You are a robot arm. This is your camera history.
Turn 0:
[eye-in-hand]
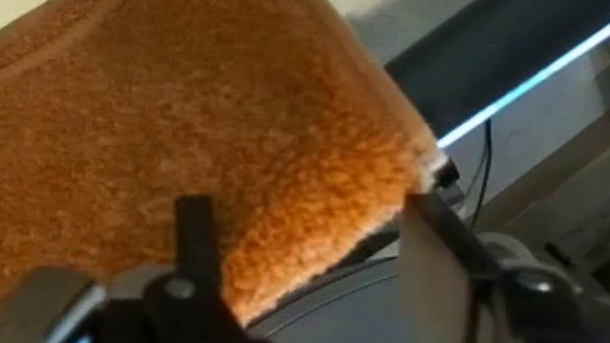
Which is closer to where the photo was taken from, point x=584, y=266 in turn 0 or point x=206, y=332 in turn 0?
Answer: point x=206, y=332 in turn 0
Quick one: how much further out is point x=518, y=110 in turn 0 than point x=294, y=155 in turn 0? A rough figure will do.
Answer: 1.5 meters
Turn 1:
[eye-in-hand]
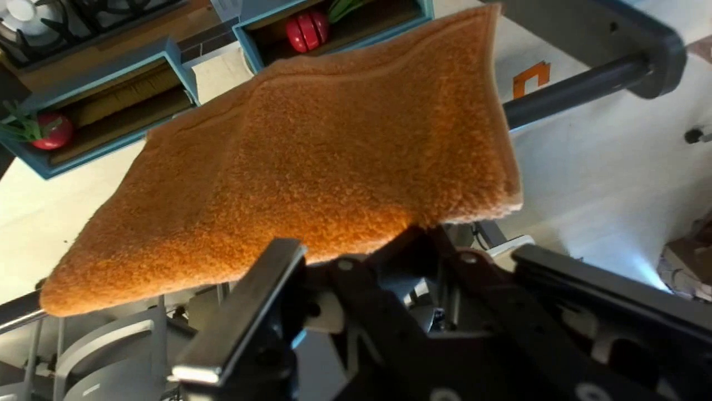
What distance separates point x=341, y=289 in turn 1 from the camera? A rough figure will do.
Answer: 0.1 meters
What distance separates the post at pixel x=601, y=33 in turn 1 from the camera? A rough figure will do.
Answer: 0.3 meters
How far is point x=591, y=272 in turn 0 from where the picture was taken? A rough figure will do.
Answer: 1.8 meters
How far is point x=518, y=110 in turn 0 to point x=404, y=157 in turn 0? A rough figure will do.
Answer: 1.5 meters
